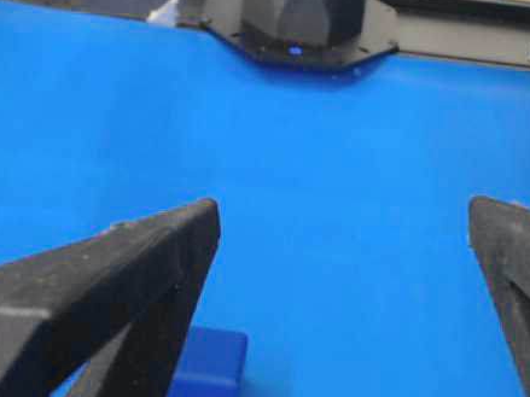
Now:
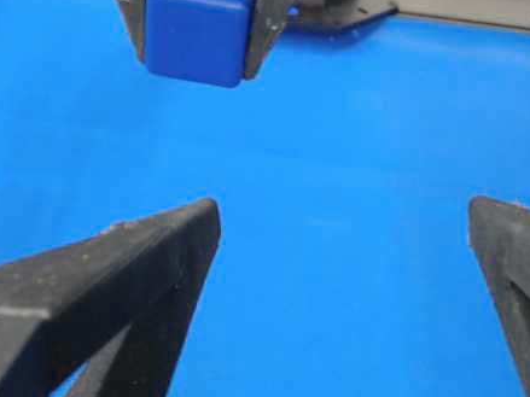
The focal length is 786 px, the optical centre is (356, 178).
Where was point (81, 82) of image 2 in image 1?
[91, 121]
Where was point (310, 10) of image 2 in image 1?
[312, 49]
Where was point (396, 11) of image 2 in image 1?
[396, 50]
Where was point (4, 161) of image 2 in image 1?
[16, 197]
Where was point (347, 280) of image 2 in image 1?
[350, 311]
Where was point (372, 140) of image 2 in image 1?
[374, 175]
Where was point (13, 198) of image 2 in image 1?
[26, 233]
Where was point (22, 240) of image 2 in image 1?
hidden
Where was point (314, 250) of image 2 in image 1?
[318, 282]
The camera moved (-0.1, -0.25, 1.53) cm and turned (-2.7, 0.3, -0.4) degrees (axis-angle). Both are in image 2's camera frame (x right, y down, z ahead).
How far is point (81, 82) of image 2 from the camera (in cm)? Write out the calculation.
Same point in image 1: (91, 121)
Lens distortion: small
With the camera's turn undone = (91, 121) rotated by (2.7, -0.3, 0.4) degrees = (86, 82)
Parallax in x = 86 - 81 = 5 px, too small to triangulate
Depth by eye: about 61.7 cm
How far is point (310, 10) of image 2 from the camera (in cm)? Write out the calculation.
Same point in image 1: (312, 49)
Lens distortion: small
With the camera's turn undone = (312, 49) rotated by (2.7, -0.3, 0.4) degrees = (308, 10)
Parallax in x = 308 - 310 = -2 px, too small to triangulate
Depth by eye: about 72.8 cm
